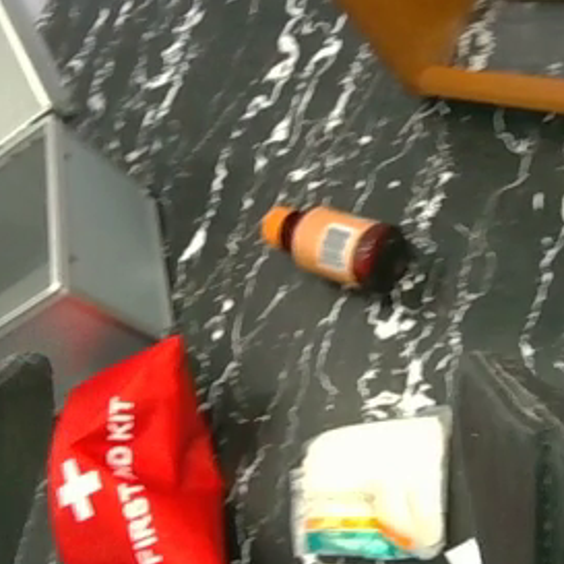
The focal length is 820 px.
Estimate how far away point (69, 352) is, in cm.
56.6
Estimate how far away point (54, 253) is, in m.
0.518
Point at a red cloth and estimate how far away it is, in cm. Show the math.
Pixel: (133, 465)
Edges: (51, 521), (218, 472)
Apparent size = √((218 - 51)² + (521 - 472)²) = 174 px
True size ≈ 10.6 cm
Depth = focal length · true size / apparent size = 820 · 10.6 / 174 = 50.0 cm
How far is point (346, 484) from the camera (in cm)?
45.5
